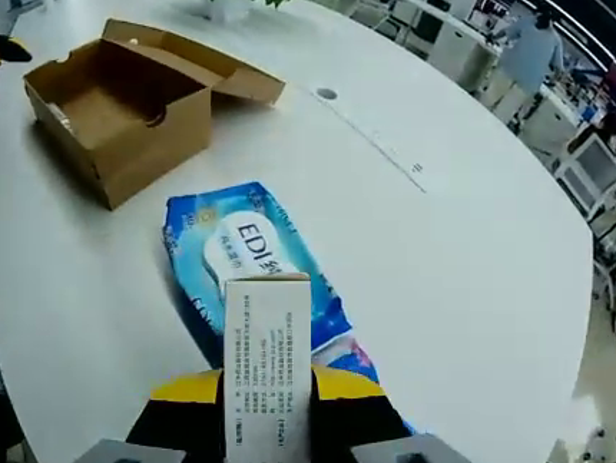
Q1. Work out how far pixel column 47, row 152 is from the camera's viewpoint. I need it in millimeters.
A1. 294

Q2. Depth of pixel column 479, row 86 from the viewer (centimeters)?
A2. 274.8

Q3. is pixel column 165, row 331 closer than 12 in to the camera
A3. Yes.

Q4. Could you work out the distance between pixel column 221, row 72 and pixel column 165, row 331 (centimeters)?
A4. 41.7

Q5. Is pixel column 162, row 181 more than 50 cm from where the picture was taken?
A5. No.

